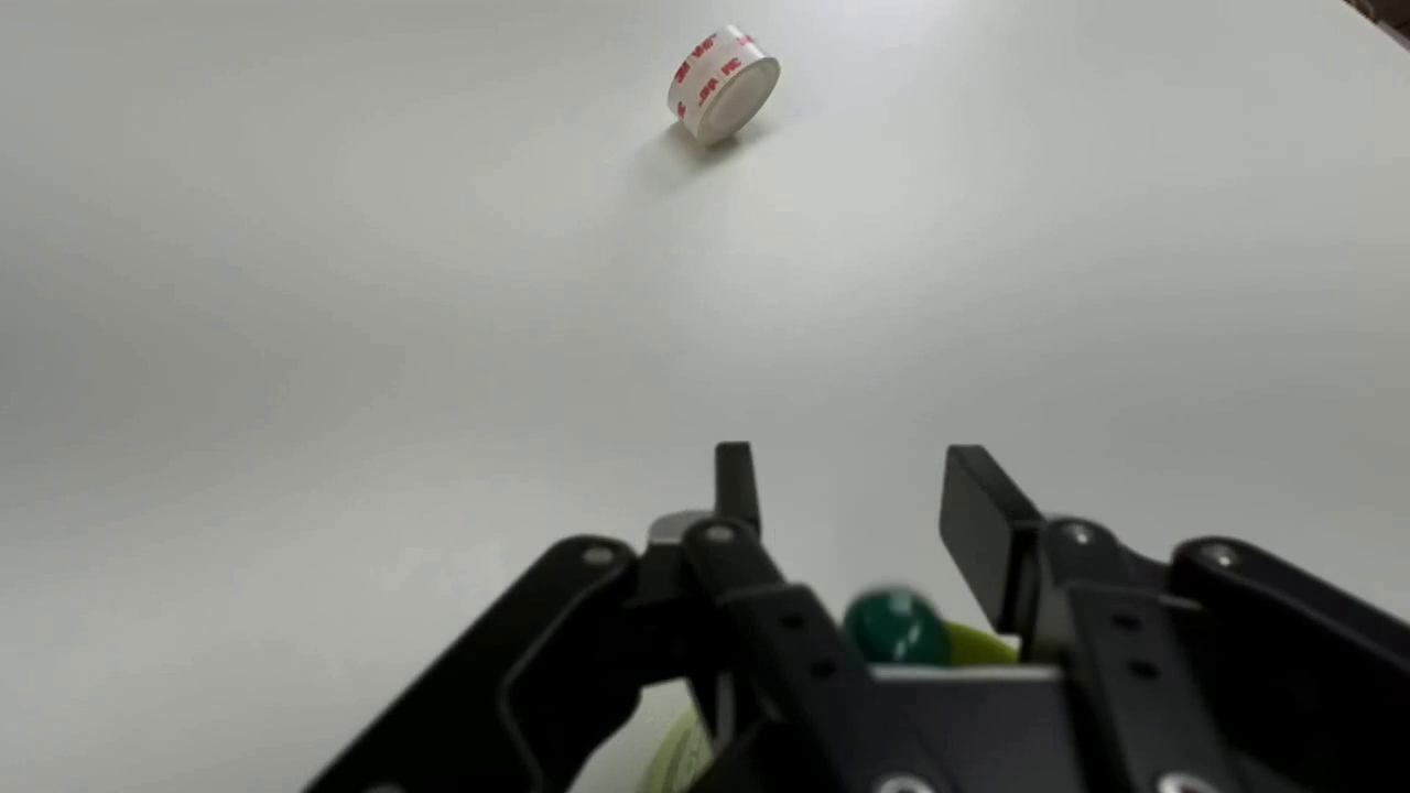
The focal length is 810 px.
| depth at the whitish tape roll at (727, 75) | 295 mm |
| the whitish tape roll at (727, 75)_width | 39 mm |
